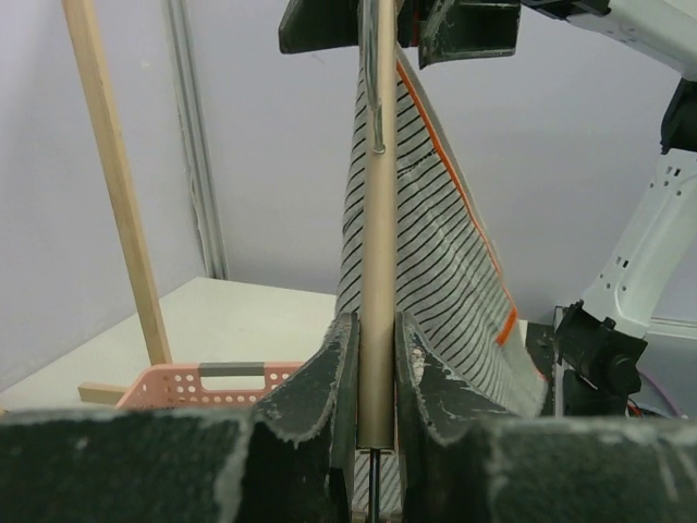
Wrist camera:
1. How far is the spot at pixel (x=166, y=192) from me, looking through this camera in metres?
0.964 m
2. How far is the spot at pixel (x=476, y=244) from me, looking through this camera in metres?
0.224 m
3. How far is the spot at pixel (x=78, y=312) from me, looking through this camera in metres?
0.811 m
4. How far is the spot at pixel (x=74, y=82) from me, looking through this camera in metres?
0.770 m
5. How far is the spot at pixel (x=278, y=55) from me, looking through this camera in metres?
0.873 m
